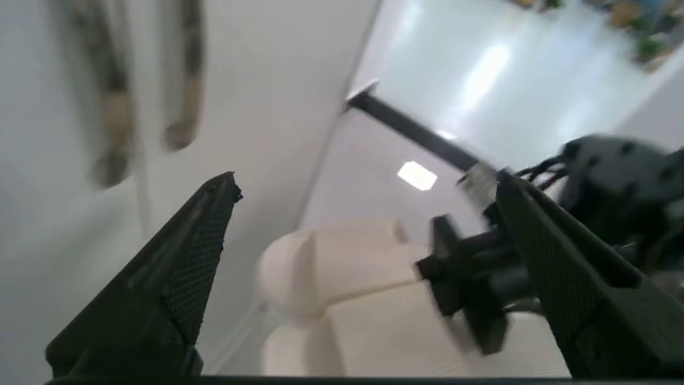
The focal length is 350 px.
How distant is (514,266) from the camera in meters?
0.25

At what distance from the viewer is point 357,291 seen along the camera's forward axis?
10.49 inches

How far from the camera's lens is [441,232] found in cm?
29.2

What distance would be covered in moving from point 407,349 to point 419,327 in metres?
0.02

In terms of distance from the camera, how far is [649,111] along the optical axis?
115.1cm

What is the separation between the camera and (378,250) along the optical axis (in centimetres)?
29.1

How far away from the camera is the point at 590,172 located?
0.24 metres

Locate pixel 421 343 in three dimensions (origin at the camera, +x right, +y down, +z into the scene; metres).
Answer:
(0.058, 0.105, 0.250)

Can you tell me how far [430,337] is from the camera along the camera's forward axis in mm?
253

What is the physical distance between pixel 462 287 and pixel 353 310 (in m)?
0.09

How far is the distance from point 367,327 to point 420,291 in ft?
0.17

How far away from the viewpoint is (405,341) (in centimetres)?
25.0

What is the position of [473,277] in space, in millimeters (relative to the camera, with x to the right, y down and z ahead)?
(99, 59, 259)

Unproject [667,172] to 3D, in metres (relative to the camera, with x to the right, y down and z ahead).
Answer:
(0.228, -0.017, 0.241)

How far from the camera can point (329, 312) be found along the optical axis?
25.9 cm
